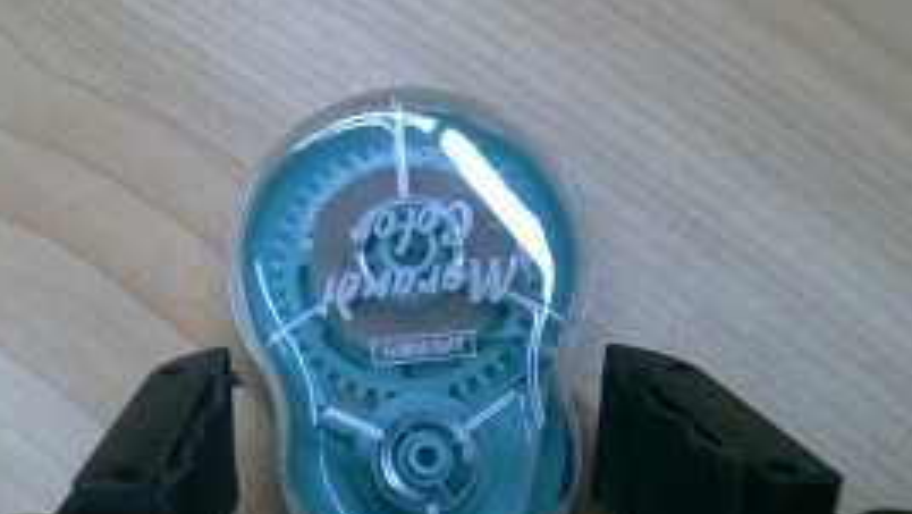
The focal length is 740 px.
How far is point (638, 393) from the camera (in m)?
0.083
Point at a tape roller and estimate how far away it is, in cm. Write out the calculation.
Pixel: (413, 399)
Edges: (278, 416), (578, 426)
Span in the image = sqrt((578 - 278)^2 + (426 - 416)^2) = 300 px
Physical span ≈ 4.0 cm
Depth = focal length * physical span / span in the image = 740 * 4.0 / 300 = 9.9 cm
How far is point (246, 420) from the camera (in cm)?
11.3
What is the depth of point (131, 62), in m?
0.125
